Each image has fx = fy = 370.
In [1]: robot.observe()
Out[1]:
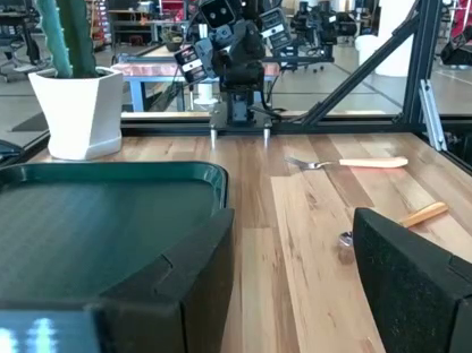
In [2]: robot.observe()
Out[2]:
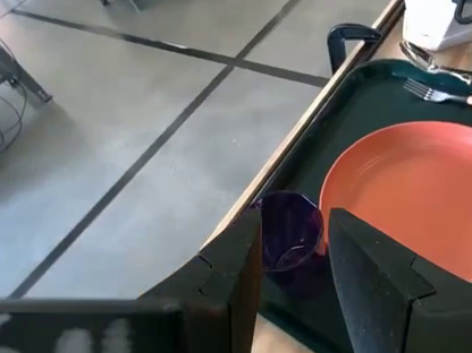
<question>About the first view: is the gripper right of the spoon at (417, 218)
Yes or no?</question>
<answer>No.</answer>
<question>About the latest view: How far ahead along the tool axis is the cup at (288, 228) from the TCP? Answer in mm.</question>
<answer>280 millimetres.</answer>
